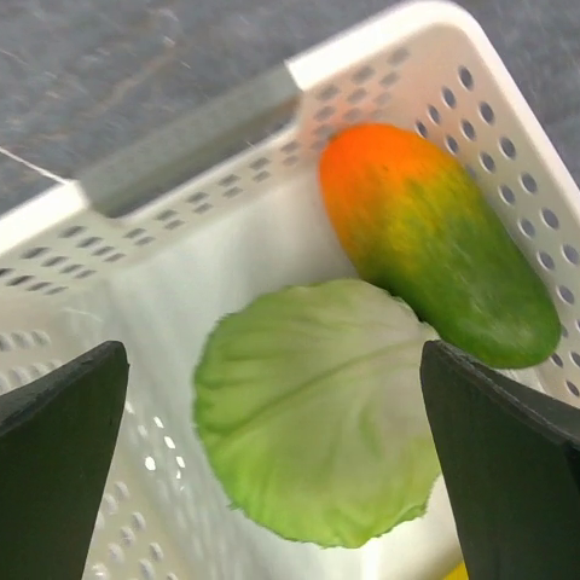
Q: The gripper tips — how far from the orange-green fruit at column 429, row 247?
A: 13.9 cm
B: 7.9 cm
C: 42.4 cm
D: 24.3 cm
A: B
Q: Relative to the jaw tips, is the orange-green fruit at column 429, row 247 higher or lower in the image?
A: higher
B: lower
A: A
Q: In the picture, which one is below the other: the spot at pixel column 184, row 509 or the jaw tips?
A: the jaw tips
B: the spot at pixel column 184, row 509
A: B
